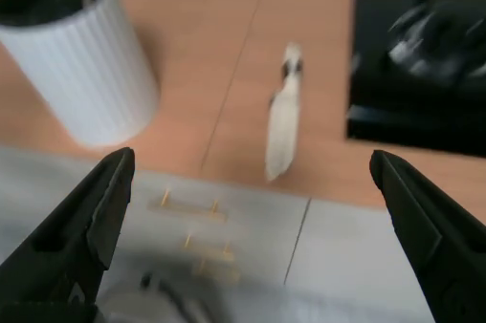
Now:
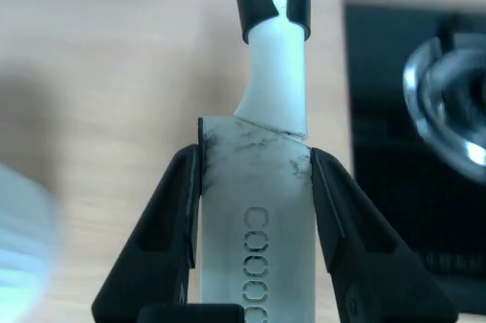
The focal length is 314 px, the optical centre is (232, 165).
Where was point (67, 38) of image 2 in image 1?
out of view
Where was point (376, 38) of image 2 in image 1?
out of view
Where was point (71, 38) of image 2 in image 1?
out of view
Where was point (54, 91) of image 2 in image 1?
[148, 16]
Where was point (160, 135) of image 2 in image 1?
[217, 38]
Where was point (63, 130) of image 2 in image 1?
[154, 36]
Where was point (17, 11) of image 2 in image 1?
out of view
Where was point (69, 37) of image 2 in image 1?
out of view
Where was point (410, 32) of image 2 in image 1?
out of view
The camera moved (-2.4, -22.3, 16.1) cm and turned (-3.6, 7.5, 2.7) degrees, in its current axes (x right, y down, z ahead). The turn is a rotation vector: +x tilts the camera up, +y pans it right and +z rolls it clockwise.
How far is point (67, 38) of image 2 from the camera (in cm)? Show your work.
Match in image 1: out of view, so can't triangulate
Depth by eye ≈ 44.9 cm
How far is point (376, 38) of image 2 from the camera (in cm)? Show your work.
Match in image 1: out of view, so can't triangulate
Depth by eye ≈ 43.4 cm
